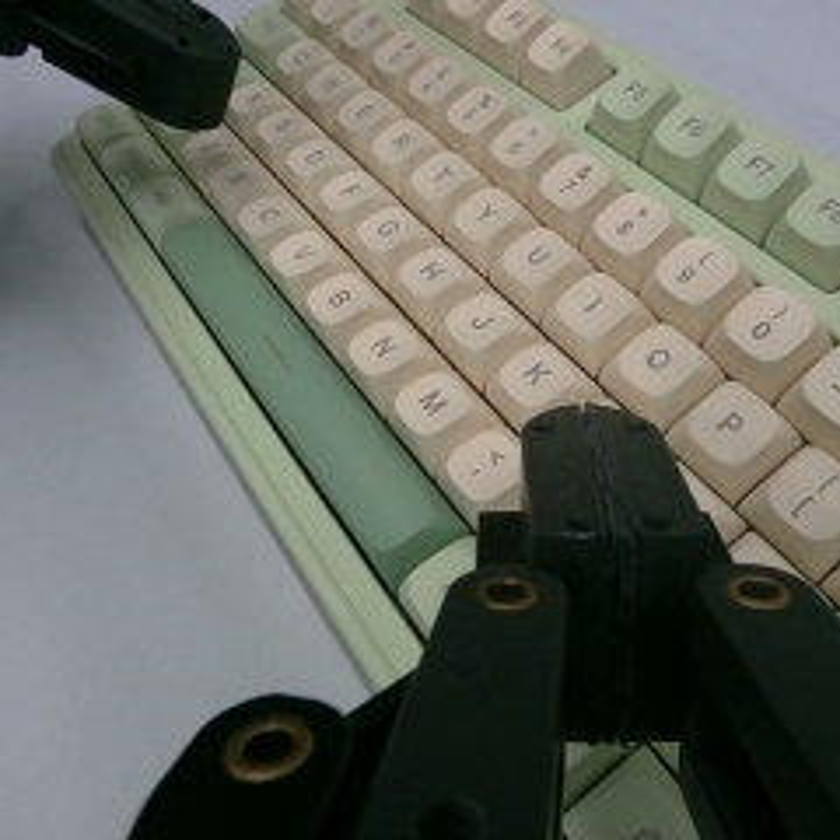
How do the keyboard and the spacebar compare, which is closer to the camera?
The spacebar
gripper aperture needed for the spacebar?
~1.7 centimetres
